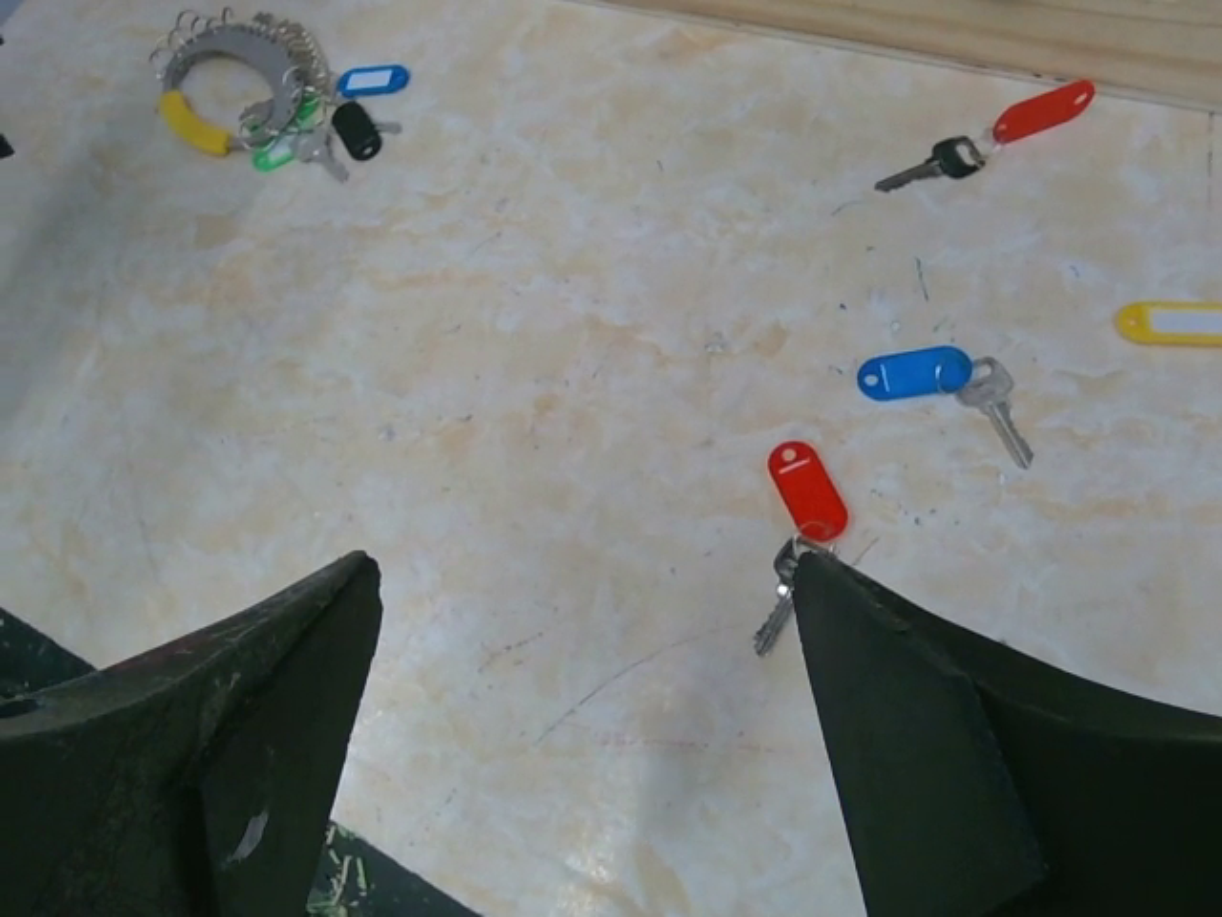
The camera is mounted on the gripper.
With an aperture of 2 inches, is the gripper wide enough for the red key at (816,507)? Write 1 for yes and 0 for no.
Answer:
1
If the blue key at (936,371) stays put, which way does the yellow key at (1148,323) go to reach it, right or left?
Answer:
left
To get the yellow key at (1148,323) to the red key at (816,507), which way does it have to go in the frame: down or up?
Answer:
down
To bring the yellow key at (1148,323) to the red key at (816,507), is the motion to the right or to the left in the image?
Answer:
left
Is a finger opening of 2 inches too small for the blue key at (936,371)? Write 1 for yes and 0 for no.
Answer:
0
